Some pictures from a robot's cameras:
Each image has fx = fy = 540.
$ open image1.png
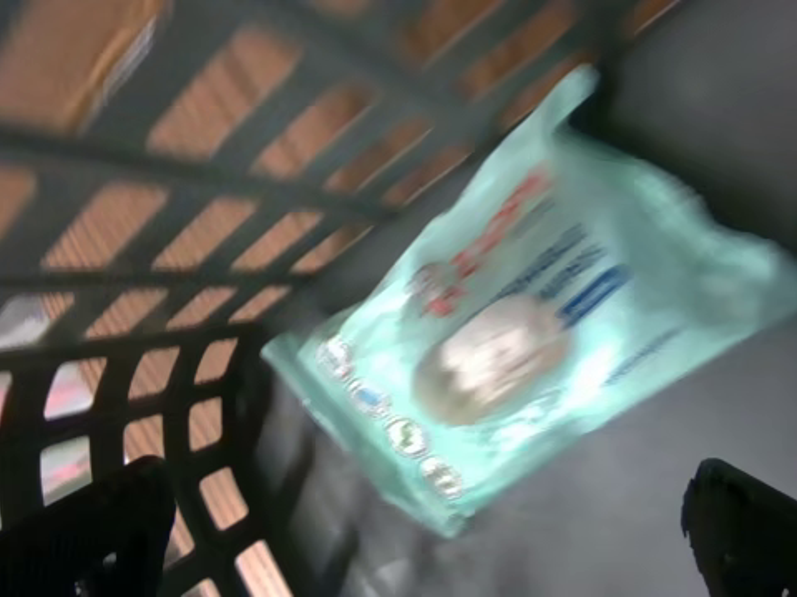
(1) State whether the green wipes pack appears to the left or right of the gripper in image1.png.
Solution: Right.
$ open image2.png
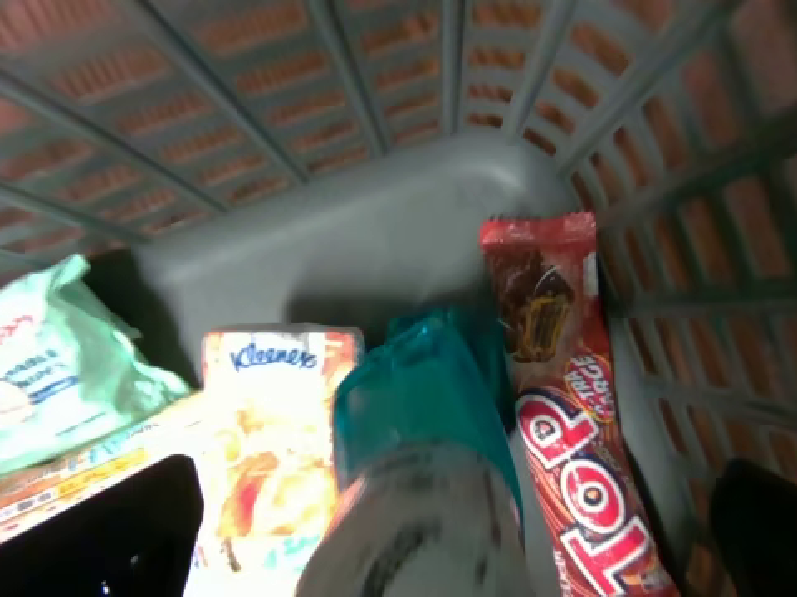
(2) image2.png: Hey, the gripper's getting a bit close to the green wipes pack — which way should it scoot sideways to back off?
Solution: Right.
